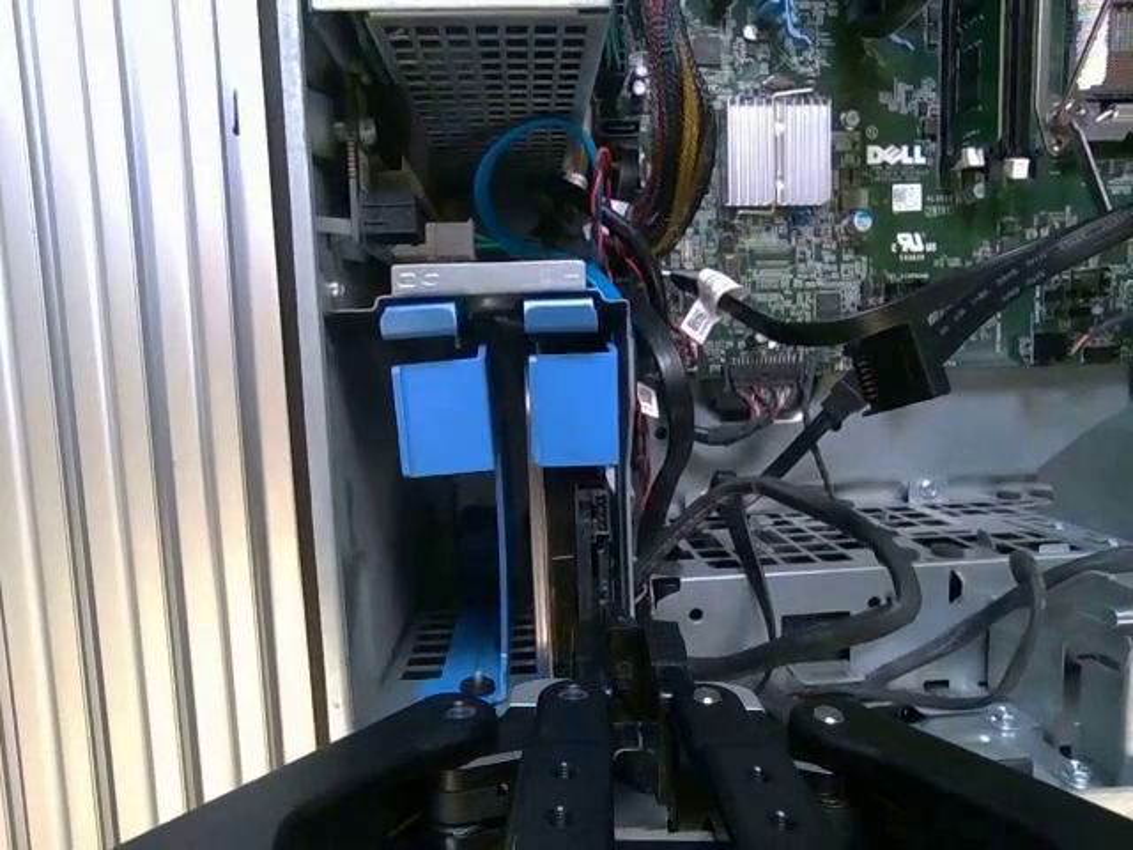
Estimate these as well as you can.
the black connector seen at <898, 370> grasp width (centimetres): 1.4
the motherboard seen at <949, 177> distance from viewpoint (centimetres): 29.7
